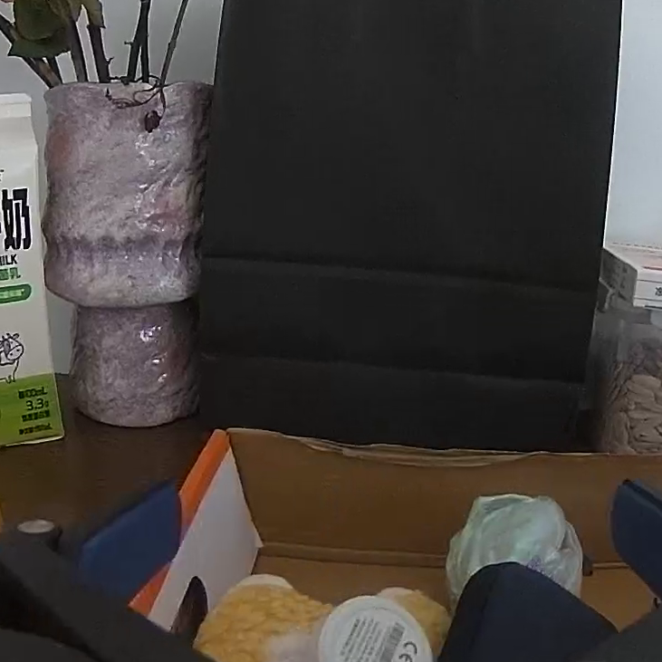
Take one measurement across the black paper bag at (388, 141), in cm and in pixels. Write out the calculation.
Real size: about 24.9 cm
Edges: (211, 127), (609, 160)
Apparent size = sqrt((609 - 211)^2 + (160 - 127)^2) = 399 px
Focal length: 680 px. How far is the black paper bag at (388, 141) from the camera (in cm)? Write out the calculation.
Depth = focal length * real size / apparent size = 680 * 24.9 / 399 = 42.4 cm
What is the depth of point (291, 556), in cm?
32.8
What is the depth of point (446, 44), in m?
0.392
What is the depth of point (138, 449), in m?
0.429
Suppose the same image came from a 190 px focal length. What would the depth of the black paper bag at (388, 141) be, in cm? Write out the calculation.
Depth = focal length * real size / apparent size = 190 * 24.9 / 399 = 11.9 cm
